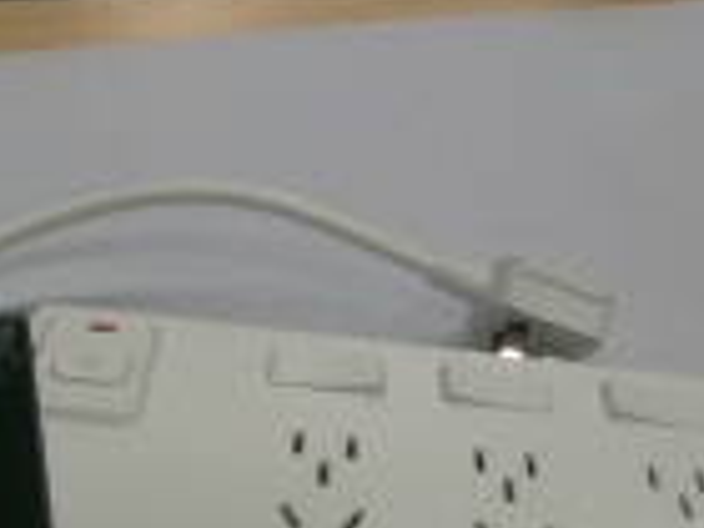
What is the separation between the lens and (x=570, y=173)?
1.430ft

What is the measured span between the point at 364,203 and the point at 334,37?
0.141 metres

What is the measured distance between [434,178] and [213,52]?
0.123 meters

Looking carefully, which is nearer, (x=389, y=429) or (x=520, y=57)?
(x=389, y=429)

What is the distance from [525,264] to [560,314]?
1.7 cm

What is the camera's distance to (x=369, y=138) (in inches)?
17.10

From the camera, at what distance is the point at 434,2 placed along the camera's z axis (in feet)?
2.034

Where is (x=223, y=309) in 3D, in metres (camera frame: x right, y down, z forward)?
(-0.038, 0.014, 0.333)

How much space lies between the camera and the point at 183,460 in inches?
9.75

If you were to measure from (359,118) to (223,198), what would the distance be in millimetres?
146

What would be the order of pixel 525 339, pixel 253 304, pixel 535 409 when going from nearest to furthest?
pixel 535 409 → pixel 525 339 → pixel 253 304

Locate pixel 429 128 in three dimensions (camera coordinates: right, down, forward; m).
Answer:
(0.033, -0.056, 0.447)

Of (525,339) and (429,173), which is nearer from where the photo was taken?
(525,339)

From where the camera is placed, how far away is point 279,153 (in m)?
0.414

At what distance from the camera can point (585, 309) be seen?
12.10 inches

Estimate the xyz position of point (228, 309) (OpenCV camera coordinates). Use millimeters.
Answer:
(-37, 14, 333)

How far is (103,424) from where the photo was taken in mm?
253

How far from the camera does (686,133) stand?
1.579ft

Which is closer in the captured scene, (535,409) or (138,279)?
(535,409)

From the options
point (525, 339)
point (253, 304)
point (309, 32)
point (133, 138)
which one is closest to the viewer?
point (525, 339)

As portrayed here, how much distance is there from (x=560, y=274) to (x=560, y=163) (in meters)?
0.140

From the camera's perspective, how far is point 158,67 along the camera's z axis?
0.455 m
